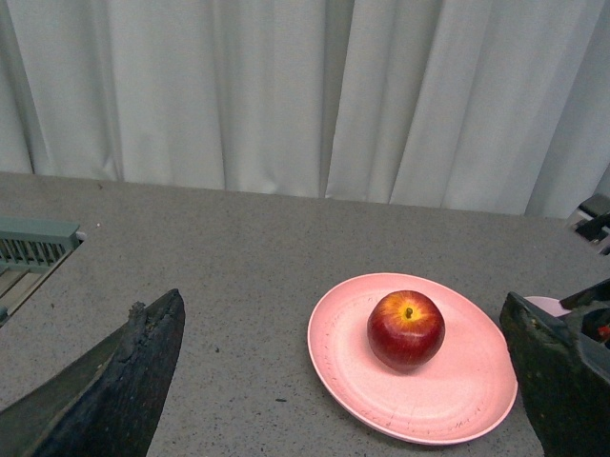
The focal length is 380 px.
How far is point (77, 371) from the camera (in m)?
0.068
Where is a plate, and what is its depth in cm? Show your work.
Location: (458, 395)
Endpoints: (314, 309), (510, 407)
Size in pixels = sqrt((510 - 314)^2 + (407 - 309)^2) = 219 px
True size ≈ 22.1 cm
Distance = focal length * true size / size in pixels = 380 * 22.1 / 219 = 38.3 cm
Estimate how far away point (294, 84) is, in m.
0.633
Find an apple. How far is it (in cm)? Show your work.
Location: (405, 326)
Endpoints: (377, 357), (433, 302)
Size in pixels = sqrt((433 - 377)^2 + (357 - 302)^2) = 78 px
True size ≈ 8.2 cm
Distance = focal length * true size / size in pixels = 380 * 8.2 / 78 = 39.9 cm
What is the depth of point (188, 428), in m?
0.351
